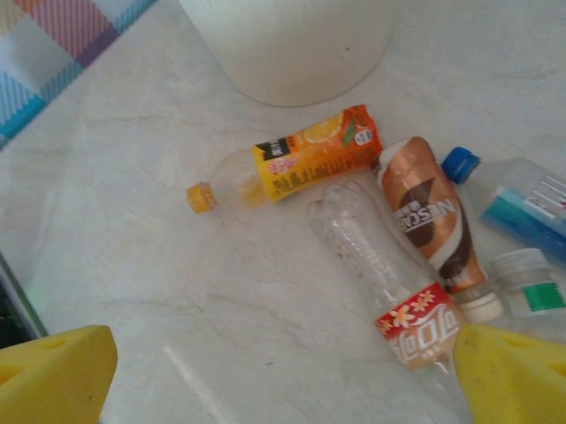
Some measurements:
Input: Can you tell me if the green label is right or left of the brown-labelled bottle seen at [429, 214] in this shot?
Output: right
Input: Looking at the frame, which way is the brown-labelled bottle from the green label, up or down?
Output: up
